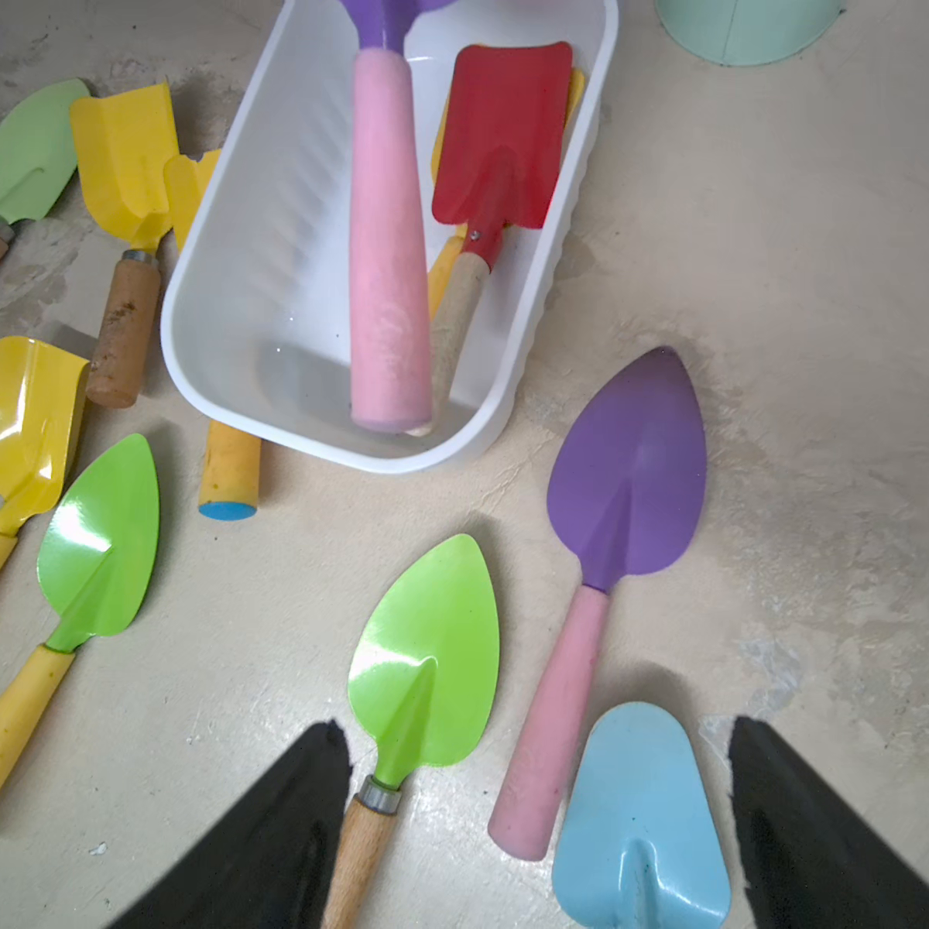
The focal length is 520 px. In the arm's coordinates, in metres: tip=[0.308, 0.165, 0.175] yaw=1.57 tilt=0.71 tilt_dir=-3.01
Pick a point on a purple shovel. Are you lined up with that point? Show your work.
Purple shovel: pixel (633, 453)
Spot straight below the gripper: (570, 664)
Error right in the picture: about 0.032 m
Error up in the picture: about 0.092 m
Picture right, in the arm's axes = (cos(yaw), sin(yaw)) = (cos(1.57), sin(1.57)) = (0.001, 1.000)
Picture up, in the arm's axes = (-sin(yaw), cos(yaw)) = (-1.000, 0.001)
Move = error right * picture right + error up * picture up = 0.032 * (0.001, 1.000) + 0.092 * (-1.000, 0.001) = (-0.092, 0.032) m
Goal = tip + move = (0.308, 0.165) + (-0.092, 0.032) = (0.216, 0.197) m
Length of the move = sqrt((-0.092)^2 + 0.032^2) = 0.097 m
Lined up (within 0.02 m)? 0.097 >= 0.02, so no
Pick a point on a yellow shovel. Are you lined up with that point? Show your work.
Yellow shovel: pixel (122, 127)
Spot straight below the gripper: (570, 664)
Error right in the picture: about -0.274 m
Error up in the picture: about 0.286 m
Picture right, in the arm's axes = (cos(yaw), sin(yaw)) = (cos(1.57), sin(1.57)) = (0.001, 1.000)
Picture up, in the arm's axes = (-sin(yaw), cos(yaw)) = (-1.000, 0.001)
Move = error right * picture right + error up * picture up = -0.274 * (0.001, 1.000) + 0.286 * (-1.000, 0.001) = (-0.286, -0.274) m
Goal = tip + move = (0.308, 0.165) + (-0.286, -0.274) = (0.022, -0.109) m
Length of the move = sqrt((-0.286)^2 + (-0.274)^2) = 0.396 m
Lined up (within 0.02 m)? 0.396 >= 0.02, so no
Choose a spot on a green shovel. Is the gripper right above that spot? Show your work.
Green shovel: pixel (97, 553)
Spot straight below the gripper: (570, 664)
Error right in the picture: about -0.262 m
Error up in the picture: about 0.046 m
Picture right, in the arm's axes = (cos(yaw), sin(yaw)) = (cos(1.57), sin(1.57)) = (0.001, 1.000)
Picture up, in the arm's axes = (-sin(yaw), cos(yaw)) = (-1.000, 0.001)
Move = error right * picture right + error up * picture up = -0.262 * (0.001, 1.000) + 0.046 * (-1.000, 0.001) = (-0.046, -0.262) m
Goal = tip + move = (0.308, 0.165) + (-0.046, -0.262) = (0.262, -0.097) m
Length of the move = sqrt((-0.046)^2 + (-0.262)^2) = 0.266 m
Lined up (within 0.02 m)? 0.266 >= 0.02, so no
